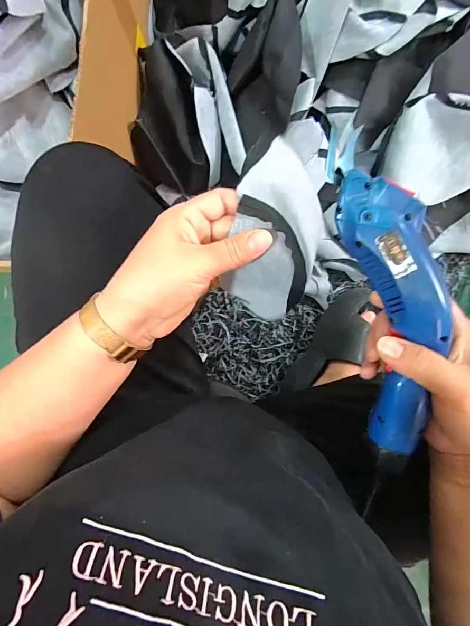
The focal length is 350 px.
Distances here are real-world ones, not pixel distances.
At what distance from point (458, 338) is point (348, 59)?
541mm

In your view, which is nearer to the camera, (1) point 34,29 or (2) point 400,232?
(2) point 400,232

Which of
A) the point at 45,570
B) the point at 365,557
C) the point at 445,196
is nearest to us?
the point at 45,570

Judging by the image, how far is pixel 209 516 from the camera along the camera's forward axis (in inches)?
7.84

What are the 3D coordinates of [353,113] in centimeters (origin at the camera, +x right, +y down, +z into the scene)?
(19.6, -32.9, 58.5)

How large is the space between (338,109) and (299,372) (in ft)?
1.50

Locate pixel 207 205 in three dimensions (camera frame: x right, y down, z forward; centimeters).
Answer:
(-2.0, -7.9, 25.9)

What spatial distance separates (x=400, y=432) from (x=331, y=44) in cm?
58.0

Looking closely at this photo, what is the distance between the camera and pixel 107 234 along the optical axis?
0.35 metres

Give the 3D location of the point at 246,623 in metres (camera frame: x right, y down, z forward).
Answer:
(0.006, 0.154, 0.175)

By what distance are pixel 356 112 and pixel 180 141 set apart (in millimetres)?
300

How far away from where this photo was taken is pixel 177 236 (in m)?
0.25

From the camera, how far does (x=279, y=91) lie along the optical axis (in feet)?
1.81

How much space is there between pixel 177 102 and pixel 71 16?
17.7 centimetres

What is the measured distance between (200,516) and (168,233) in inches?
7.03

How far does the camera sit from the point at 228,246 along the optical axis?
0.25 m

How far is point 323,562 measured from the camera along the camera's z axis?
0.661ft

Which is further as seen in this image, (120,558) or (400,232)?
(400,232)

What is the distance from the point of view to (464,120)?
56.0 cm

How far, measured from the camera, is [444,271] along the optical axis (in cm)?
68.1

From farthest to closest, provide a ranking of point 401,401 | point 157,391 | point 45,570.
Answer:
point 157,391 → point 401,401 → point 45,570

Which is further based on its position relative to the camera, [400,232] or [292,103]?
[292,103]

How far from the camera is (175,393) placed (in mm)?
407
